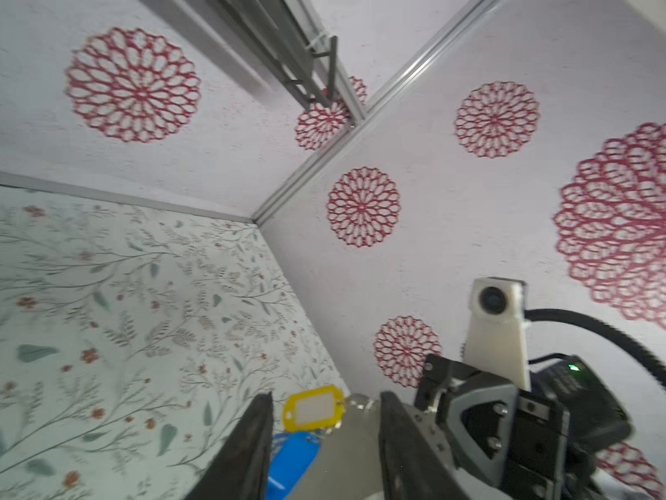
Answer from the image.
Query: Measure the straight-line distance from the surface at (x=324, y=335) to the surface at (x=101, y=357).
Result: Roughly 0.562 m.
Query: Okay, the surface at (x=110, y=308) versus the surface at (x=247, y=176): which one's closer to the camera?
Result: The surface at (x=110, y=308) is closer to the camera.
Query: is the surface at (x=598, y=83) nearer to camera compared to the surface at (x=101, y=357)
Write 1 for yes and 0 for no.
Result: 0
Query: Which one is closer up, the surface at (x=456, y=263) or the surface at (x=145, y=269)?
Result: Should be the surface at (x=145, y=269).
Query: Find the distance between the surface at (x=324, y=335) and the camera.
Result: 0.813 m or so.
